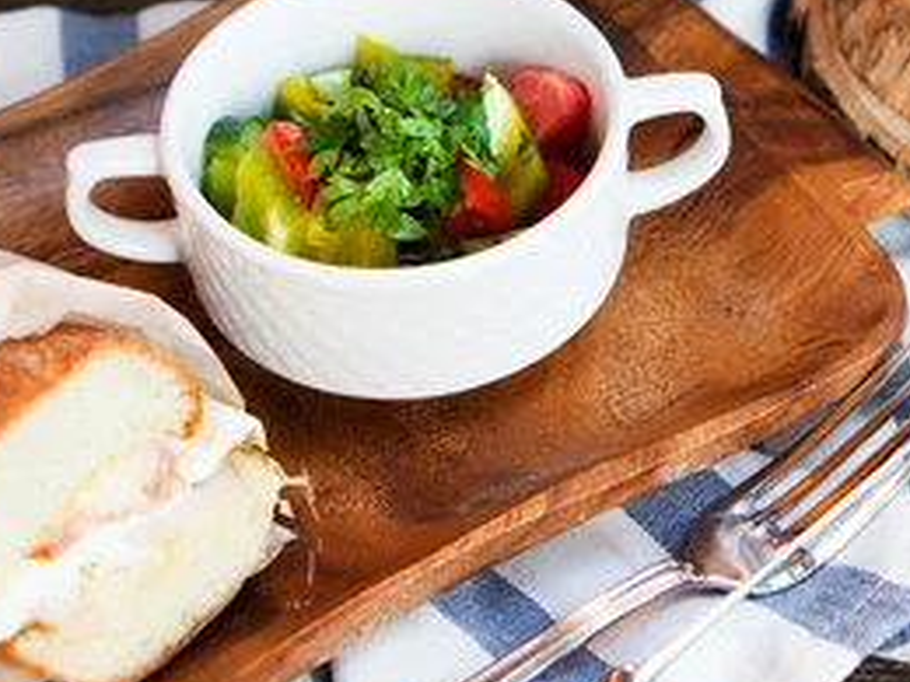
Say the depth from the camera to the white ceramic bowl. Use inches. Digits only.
28.9

